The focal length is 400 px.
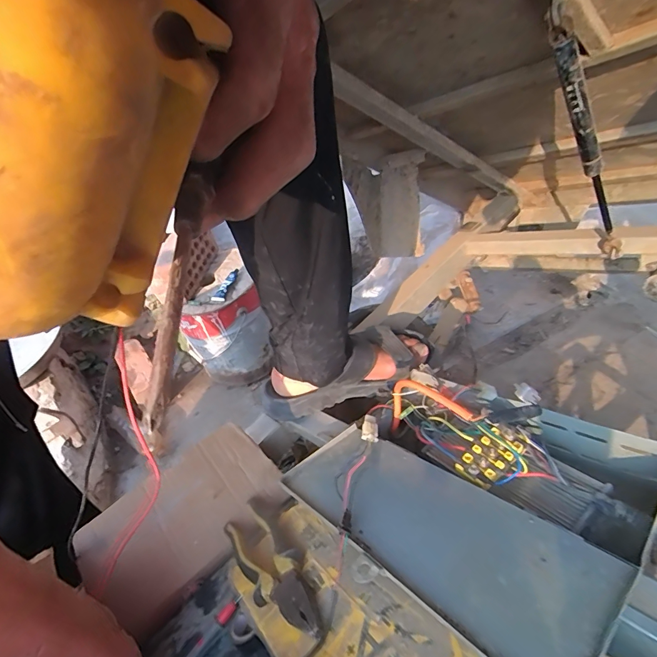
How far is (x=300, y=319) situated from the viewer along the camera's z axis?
0.49 m

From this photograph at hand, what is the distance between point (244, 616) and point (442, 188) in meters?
1.03

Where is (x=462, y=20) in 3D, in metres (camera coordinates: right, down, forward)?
(0.163, -0.377, 0.481)

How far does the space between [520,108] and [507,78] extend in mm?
146

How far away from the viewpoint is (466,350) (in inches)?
50.81

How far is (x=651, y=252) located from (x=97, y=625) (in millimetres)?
841

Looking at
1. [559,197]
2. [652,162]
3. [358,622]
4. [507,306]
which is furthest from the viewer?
[507,306]

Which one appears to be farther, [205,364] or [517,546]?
[205,364]

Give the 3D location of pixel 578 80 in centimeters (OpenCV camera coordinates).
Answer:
(28.0, -27.8, 44.3)

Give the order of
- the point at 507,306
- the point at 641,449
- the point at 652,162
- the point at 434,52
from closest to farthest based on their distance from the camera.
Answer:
1. the point at 641,449
2. the point at 434,52
3. the point at 652,162
4. the point at 507,306

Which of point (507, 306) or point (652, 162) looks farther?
point (507, 306)

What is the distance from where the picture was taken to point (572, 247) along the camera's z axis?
27.20 inches

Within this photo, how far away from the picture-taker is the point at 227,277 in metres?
1.07

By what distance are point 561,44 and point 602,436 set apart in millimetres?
419

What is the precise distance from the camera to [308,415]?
589mm

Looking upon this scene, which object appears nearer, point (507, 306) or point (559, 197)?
point (559, 197)

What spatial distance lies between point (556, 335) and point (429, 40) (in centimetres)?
114.5

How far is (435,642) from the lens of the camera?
289 mm

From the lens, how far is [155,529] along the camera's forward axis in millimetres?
498

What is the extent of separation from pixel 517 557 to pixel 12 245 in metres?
0.38

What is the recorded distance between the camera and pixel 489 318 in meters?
1.43

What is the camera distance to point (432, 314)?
49.11 inches

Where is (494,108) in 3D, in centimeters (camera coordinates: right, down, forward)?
(31.9, -42.3, 75.9)
